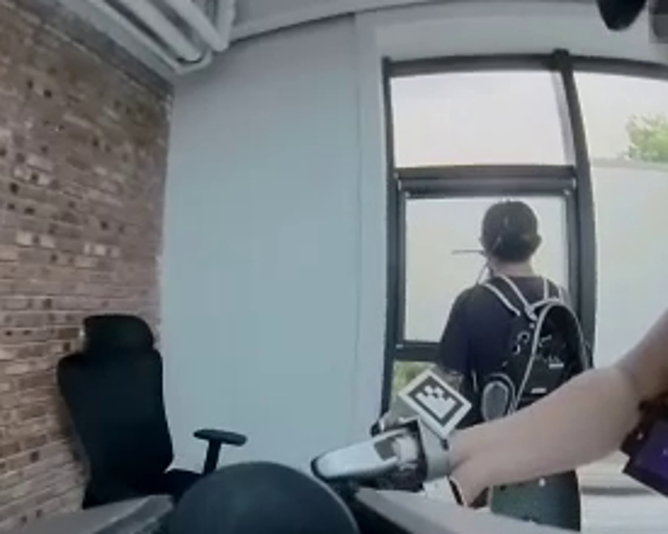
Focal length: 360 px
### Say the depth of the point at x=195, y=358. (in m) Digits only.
1.742

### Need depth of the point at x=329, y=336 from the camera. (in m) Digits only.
1.642

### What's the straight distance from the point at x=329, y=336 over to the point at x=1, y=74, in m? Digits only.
1.703

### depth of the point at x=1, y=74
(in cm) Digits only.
91.0

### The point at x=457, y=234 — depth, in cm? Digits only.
184.0

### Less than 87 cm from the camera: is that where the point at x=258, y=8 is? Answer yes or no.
no

